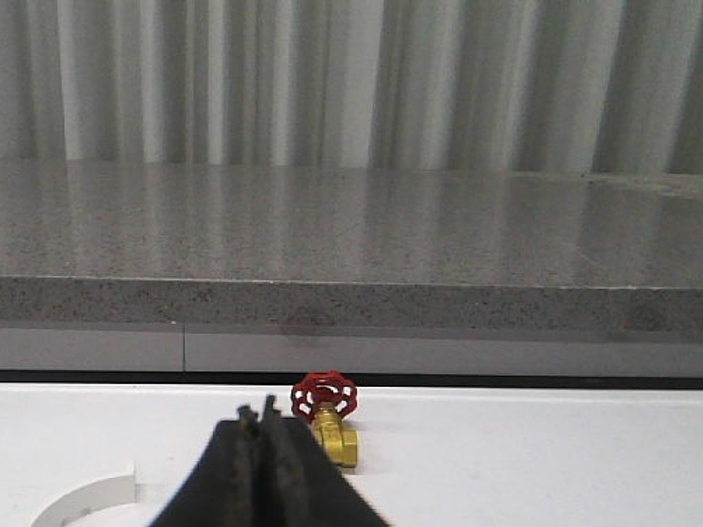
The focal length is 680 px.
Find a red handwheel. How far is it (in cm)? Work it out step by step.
Position in the image: (318, 388)
Edges: (291, 399), (355, 392)
Apparent size = √((355 - 291)² + (399 - 392)²) = 64 px
Physical size ≈ 5.0 cm
Distance from the camera = focal length × physical size / apparent size = 680 × 5.0 / 64 = 53.1 cm
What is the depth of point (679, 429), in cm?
54.7
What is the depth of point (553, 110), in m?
1.107
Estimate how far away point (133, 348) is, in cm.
60.5
